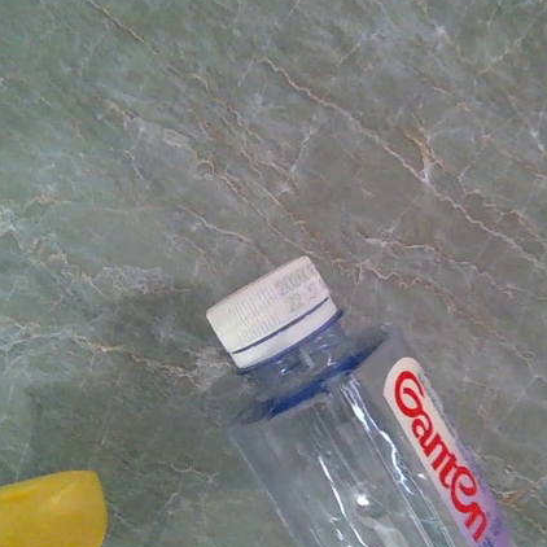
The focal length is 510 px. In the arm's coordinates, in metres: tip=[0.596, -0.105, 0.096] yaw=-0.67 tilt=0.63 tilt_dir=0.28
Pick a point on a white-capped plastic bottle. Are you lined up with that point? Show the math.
White-capped plastic bottle: at (393, 517)
Going straight down, the gripper lands at: (306, 450)
Offset right in the image ≈ 0.020 m
Offset up in the image ≈ -0.017 m
Image right, in the arm's axes = (cos(yaw), sin(yaw)) = (cos(-0.67), sin(-0.67)) = (0.784, -0.621)
Image up, in the arm's axes = (-sin(yaw), cos(yaw)) = (0.621, 0.784)
Move = offset right × image right + offset up × image up = 0.020 × (0.784, -0.621) + (-0.017) × (0.621, 0.784) = (0.005, -0.026) m
Target = tip + move = (0.596, -0.105) + (0.005, -0.026) = (0.601, -0.131) m
Length of the move = √(0.005² + (-0.026)²) = 0.026 m
Lined up (within 0.02 m)? 0.026 ≥ 0.02, so no
